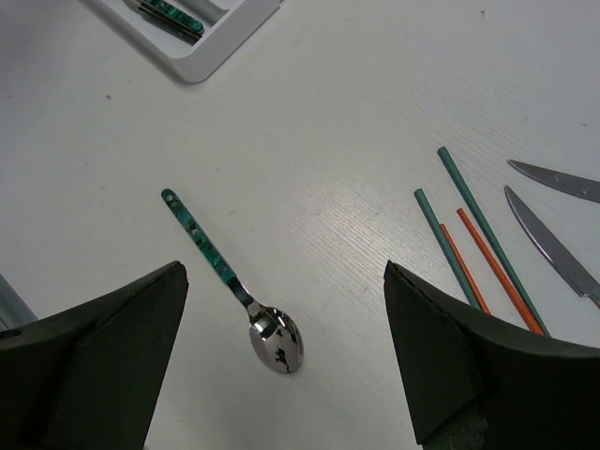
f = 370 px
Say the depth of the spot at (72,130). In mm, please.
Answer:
398 mm.
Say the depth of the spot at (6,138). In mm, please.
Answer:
405 mm.
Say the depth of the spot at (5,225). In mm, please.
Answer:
382 mm.
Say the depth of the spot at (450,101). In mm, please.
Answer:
359 mm.
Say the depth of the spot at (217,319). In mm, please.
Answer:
337 mm.
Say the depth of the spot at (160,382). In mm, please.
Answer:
124 mm.
